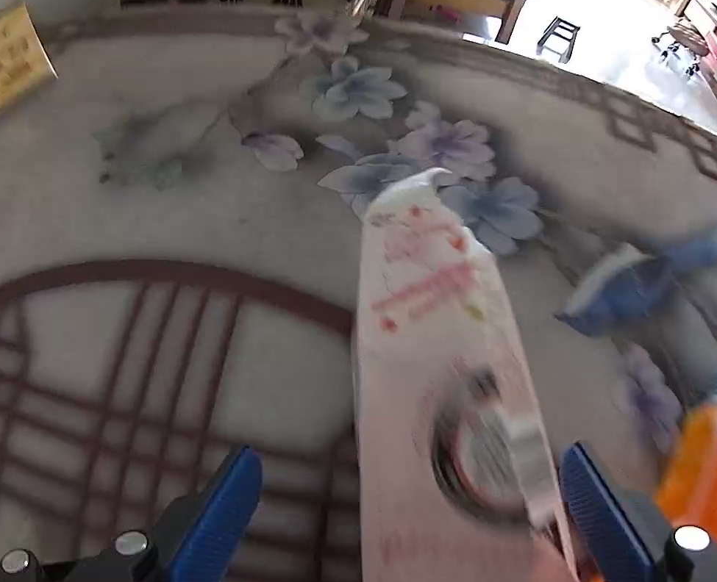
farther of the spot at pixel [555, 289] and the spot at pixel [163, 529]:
The spot at pixel [555, 289]
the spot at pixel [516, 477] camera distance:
104 mm
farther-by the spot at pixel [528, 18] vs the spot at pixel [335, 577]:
1807 mm
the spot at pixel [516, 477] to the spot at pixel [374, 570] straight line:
48 mm
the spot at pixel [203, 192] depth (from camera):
206 mm
